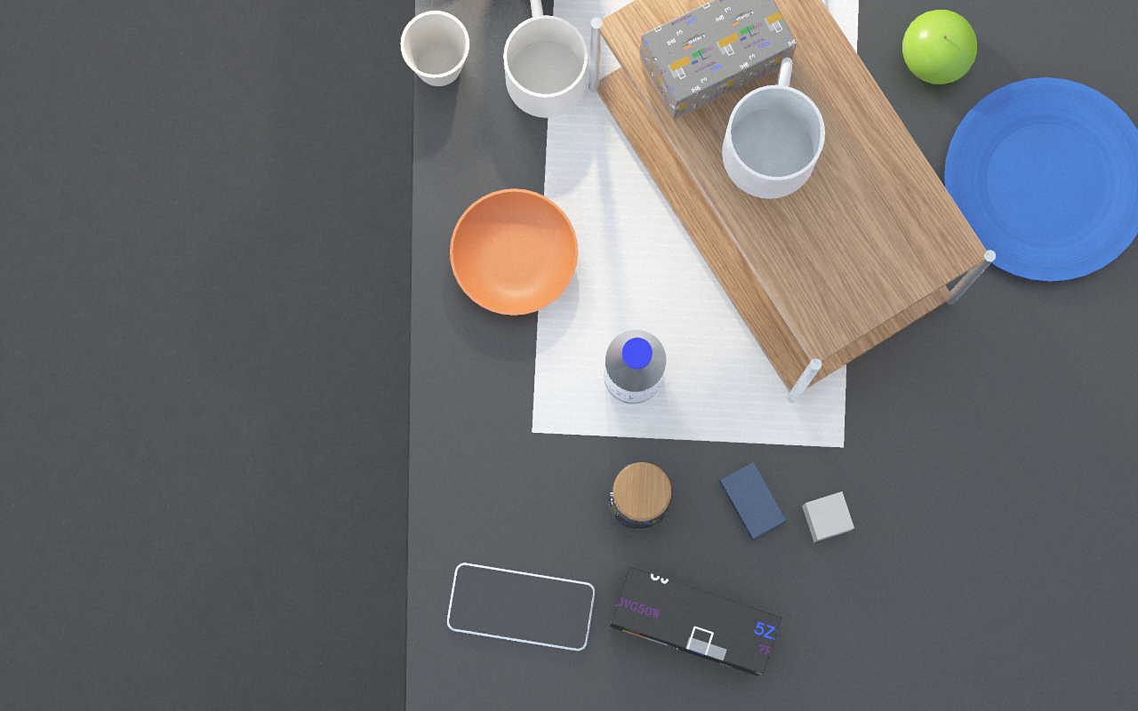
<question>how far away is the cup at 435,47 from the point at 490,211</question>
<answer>The Euclidean distance from the point at 490,211 to the cup at 435,47 measures 19 centimetres.</answer>
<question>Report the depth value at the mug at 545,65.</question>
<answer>Seen from the camera, the mug at 545,65 lies at a depth of 273 centimetres.</answer>
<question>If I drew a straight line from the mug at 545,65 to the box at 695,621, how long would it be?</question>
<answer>The mug at 545,65 and the box at 695,621 sit about 62 centimetres from each other.</answer>
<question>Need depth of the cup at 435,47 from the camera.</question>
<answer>Seen from the camera, the cup at 435,47 lies at a depth of 273 centimetres.</answer>
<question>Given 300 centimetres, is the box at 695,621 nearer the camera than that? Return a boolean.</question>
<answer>True</answer>
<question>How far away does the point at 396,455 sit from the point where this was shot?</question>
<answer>The distance between the camera and the point at 396,455 comes out to 334 centimetres.</answer>
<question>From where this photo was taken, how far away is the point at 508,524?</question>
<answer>The distance from the camera to the point at 508,524 is 266 centimetres.</answer>
